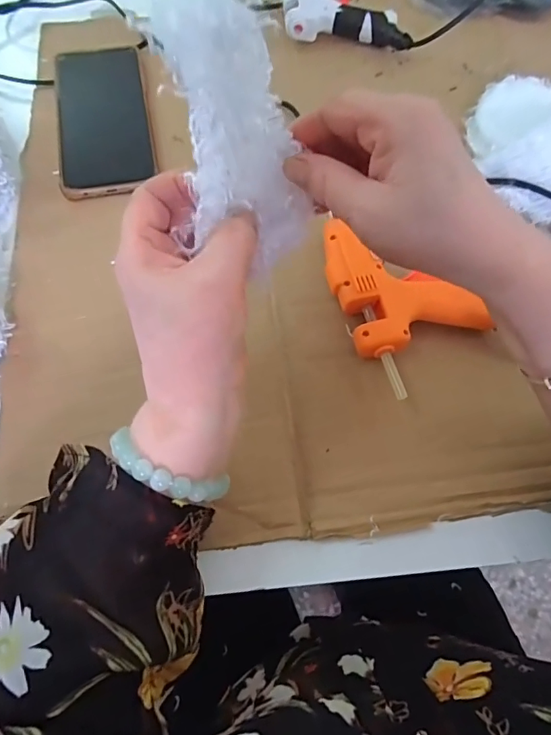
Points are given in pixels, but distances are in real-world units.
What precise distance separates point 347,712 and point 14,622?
0.172 meters

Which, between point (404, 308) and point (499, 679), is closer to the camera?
point (499, 679)

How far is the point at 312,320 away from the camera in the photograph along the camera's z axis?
1.136 ft

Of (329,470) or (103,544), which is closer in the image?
(103,544)

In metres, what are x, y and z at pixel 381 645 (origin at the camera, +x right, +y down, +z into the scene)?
(0.074, 0.195, 0.336)

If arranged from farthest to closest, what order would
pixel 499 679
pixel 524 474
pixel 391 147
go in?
pixel 524 474 → pixel 499 679 → pixel 391 147

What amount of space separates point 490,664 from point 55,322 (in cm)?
35.0

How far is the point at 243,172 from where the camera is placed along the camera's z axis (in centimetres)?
24.0

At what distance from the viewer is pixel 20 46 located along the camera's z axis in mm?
503

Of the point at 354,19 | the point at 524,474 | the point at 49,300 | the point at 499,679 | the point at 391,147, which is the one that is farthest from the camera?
the point at 354,19

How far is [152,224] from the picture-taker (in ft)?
0.769

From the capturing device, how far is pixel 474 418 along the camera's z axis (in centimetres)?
32.5

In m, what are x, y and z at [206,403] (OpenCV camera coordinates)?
(-0.032, 0.017, 0.225)

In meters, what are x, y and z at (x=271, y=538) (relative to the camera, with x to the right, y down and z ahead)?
(-0.002, 0.106, 0.296)

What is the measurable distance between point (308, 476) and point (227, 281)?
0.147 m

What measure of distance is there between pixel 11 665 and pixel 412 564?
0.224 meters

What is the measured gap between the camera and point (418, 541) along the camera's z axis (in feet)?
1.034

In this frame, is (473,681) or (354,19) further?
(354,19)

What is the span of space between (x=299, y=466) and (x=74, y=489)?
5.31 inches

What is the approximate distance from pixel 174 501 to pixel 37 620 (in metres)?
0.080

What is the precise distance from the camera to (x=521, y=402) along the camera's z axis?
321mm

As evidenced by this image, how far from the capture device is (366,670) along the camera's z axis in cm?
30.7

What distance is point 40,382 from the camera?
0.324 m
